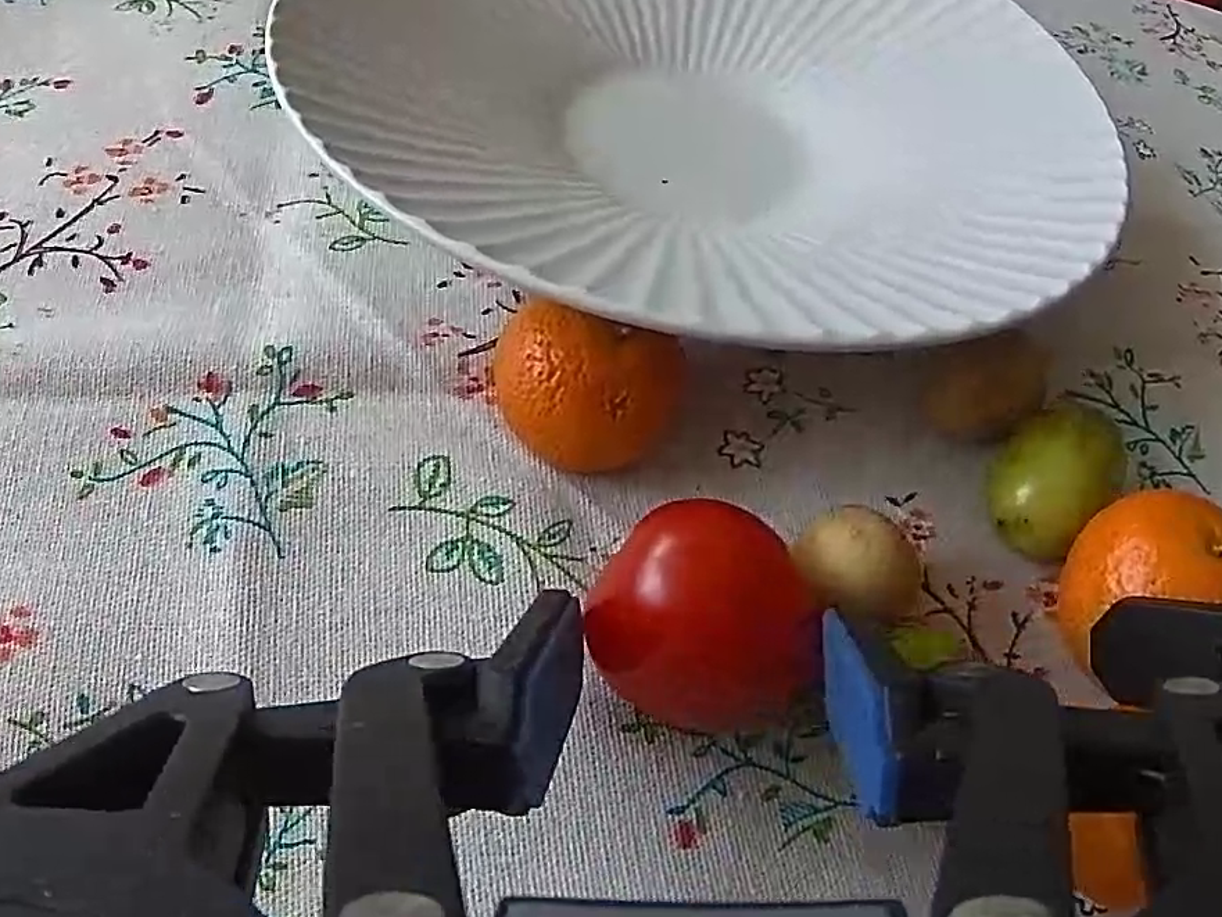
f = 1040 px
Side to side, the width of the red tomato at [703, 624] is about 0.037 metres.
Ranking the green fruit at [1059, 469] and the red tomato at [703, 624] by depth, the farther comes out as the green fruit.
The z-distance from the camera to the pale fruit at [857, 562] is 0.172 metres.
